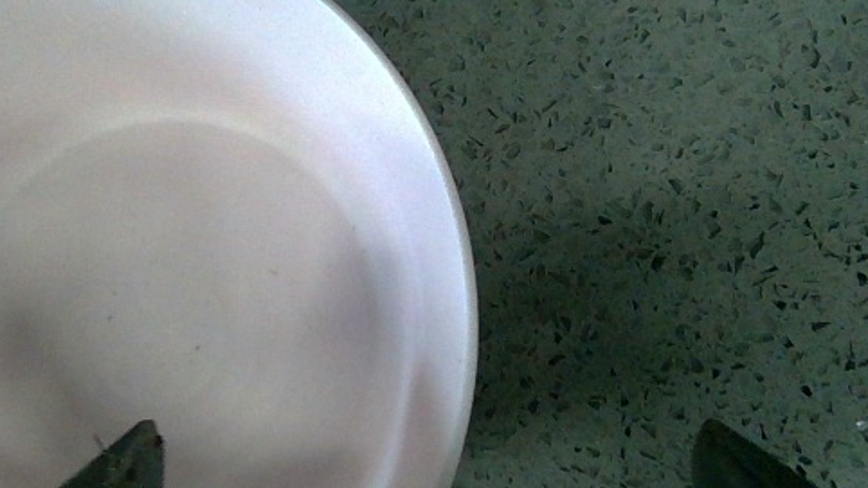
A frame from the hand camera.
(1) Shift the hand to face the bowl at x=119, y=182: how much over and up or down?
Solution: 6 cm to the left, 2 cm up
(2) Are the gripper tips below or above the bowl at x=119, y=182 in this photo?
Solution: Below
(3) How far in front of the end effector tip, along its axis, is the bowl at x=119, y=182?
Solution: About 6 cm
